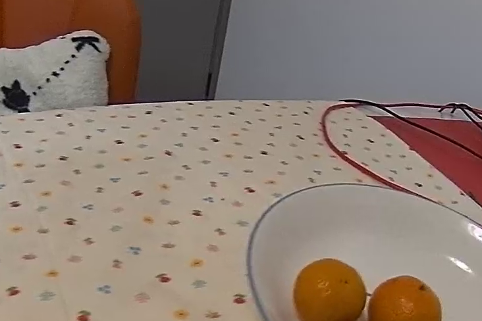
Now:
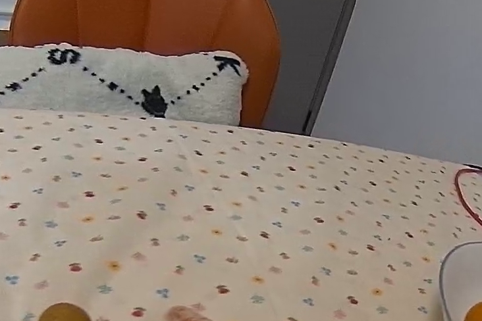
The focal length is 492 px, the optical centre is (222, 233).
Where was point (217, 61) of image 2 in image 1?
[75, 42]
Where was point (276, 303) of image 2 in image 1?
[68, 296]
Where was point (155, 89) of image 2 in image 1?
[14, 83]
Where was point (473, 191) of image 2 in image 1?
[343, 127]
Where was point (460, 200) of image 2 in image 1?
[325, 140]
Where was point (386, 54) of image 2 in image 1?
[275, 3]
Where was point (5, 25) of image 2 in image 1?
out of view
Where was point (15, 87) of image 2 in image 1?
out of view
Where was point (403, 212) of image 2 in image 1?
[248, 165]
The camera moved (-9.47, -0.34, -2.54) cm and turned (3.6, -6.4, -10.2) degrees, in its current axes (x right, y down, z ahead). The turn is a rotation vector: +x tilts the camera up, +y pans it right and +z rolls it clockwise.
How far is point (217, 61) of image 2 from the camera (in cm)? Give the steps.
Match in image 1: (75, 42)
Lens distortion: too large to triangulate
Estimated depth ≈ 81.1 cm
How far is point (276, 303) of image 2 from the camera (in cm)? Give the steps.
Match in image 1: (68, 296)
Lens distortion: too large to triangulate
Estimated depth ≈ 29.3 cm
